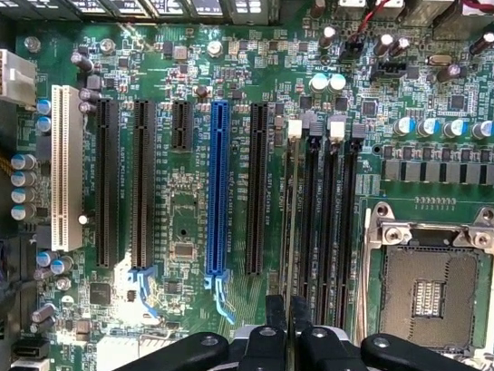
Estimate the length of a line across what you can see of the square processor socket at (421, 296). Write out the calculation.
Physical size ≈ 5.0 cm
Endpoints: (382, 293), (474, 301)
Size in pixels = √((474 - 382)² + (301 - 293)²) = 92 px
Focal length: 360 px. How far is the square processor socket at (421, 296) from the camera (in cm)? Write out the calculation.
Distance from the camera = focal length × physical size / size in pixels = 360 × 5.0 / 92 = 19.6 cm
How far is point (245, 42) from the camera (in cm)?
18.7
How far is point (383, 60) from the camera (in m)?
0.183
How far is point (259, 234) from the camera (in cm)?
18.6
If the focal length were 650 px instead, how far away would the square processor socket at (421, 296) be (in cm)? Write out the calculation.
Distance from the camera = focal length × physical size / size in pixels = 650 × 5.0 / 92 = 35.3 cm
